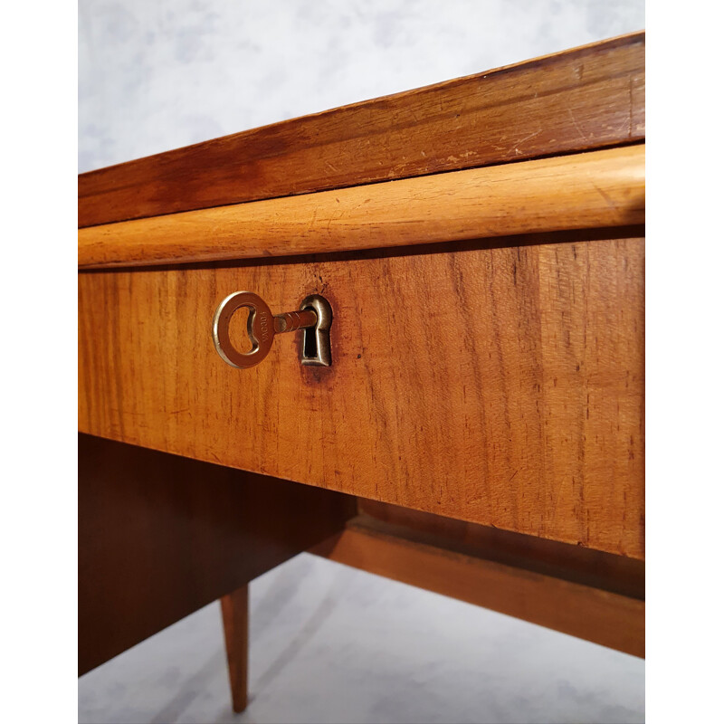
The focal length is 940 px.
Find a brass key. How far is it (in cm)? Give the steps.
Location: (272, 327)
Edges: (212, 328), (328, 329)
Apparent size = sqrt((328 - 212)^2 + (329 - 328)^2) = 116 px
Physical size ≈ 4.8 cm
Distance from the camera = focal length * physical size / apparent size = 940 * 4.8 / 116 = 38.9 cm
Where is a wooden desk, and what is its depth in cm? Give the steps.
Location: (414, 373)
Edges: (83, 518), (640, 210)
Apparent size = sqrt((640 - 83)^2 + (518 - 210)^2) = 636 px
Physical size ≈ 27.1 cm
Distance from the camera = focal length * physical size / apparent size = 940 * 27.1 / 636 = 40.1 cm
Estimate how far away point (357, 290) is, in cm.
39.7
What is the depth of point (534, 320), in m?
0.353
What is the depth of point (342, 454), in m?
0.411
